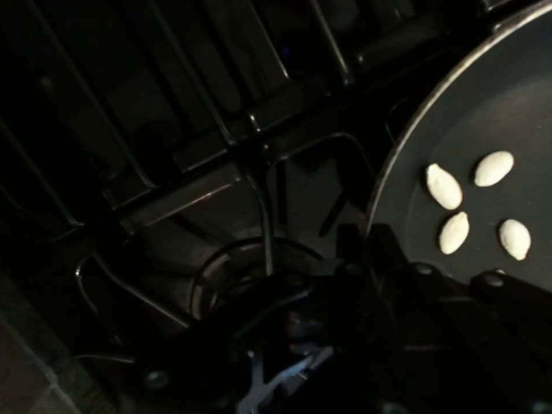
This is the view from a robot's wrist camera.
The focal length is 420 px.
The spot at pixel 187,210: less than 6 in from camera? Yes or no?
no

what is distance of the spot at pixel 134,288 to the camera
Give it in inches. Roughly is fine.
10

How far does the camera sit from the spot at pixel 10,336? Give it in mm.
336

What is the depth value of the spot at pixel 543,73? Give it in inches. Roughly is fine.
6

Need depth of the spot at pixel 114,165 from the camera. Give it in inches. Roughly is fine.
10

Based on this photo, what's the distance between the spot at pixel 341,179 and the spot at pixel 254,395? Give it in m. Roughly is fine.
0.17

